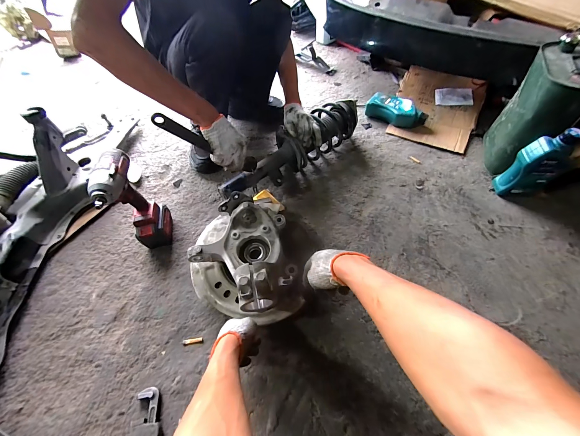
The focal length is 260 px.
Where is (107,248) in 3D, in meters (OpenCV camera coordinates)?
(-0.544, 0.090, 0.766)

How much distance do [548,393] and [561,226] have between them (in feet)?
2.865

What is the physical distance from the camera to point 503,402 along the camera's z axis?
0.171m

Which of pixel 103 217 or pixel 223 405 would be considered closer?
pixel 223 405

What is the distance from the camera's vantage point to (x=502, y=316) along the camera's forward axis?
618 millimetres

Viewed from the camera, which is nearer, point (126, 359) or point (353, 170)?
point (126, 359)

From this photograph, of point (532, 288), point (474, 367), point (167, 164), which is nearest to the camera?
point (474, 367)

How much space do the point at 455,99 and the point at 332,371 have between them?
1113mm

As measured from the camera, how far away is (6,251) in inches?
26.93

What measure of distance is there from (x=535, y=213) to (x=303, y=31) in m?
1.396

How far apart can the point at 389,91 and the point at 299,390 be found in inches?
46.22

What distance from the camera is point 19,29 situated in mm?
1419

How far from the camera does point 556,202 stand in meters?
0.785

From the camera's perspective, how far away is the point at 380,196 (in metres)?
0.831

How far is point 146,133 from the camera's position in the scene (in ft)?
3.386

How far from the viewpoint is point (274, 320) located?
58.8cm

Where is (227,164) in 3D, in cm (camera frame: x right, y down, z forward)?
(-15.6, -13.3, 64.2)

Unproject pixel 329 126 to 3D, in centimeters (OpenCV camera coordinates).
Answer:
(12.9, -29.5, 83.4)

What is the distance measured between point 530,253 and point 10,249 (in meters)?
1.413

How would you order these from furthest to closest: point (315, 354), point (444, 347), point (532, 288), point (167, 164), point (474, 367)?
point (167, 164), point (532, 288), point (315, 354), point (444, 347), point (474, 367)

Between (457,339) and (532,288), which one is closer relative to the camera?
(457,339)

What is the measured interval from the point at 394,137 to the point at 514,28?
2.010 ft

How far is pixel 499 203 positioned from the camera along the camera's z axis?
2.638 feet
